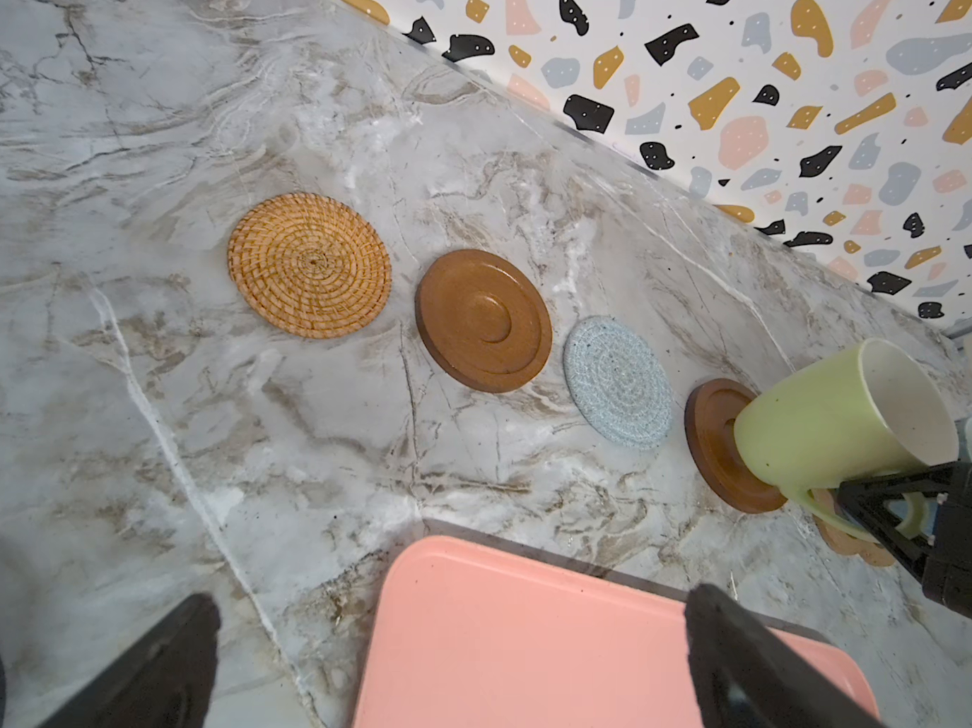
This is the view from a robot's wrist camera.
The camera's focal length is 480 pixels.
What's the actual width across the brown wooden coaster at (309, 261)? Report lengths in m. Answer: roughly 0.106m
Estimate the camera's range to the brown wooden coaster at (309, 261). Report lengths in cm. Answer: roughly 32.1cm
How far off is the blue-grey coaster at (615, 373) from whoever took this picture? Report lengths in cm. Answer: roughly 38.9cm
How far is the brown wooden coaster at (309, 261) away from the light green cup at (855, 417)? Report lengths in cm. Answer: roughly 35.7cm
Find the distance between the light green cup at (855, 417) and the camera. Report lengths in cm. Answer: roughly 29.1cm
